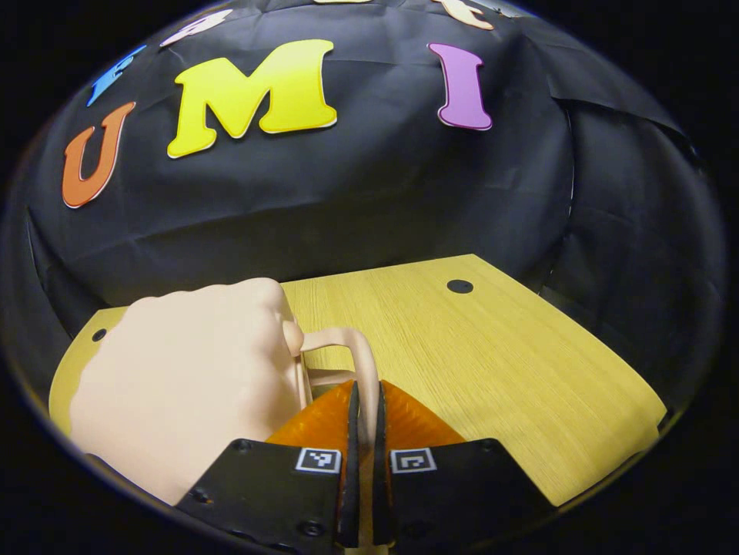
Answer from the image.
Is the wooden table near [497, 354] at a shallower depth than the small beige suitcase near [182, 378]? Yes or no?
No.
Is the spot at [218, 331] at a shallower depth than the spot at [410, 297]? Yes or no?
Yes.
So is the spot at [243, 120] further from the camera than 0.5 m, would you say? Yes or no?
No.
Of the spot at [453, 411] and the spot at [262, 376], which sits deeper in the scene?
The spot at [453, 411].
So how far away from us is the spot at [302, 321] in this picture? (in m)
0.392 m.
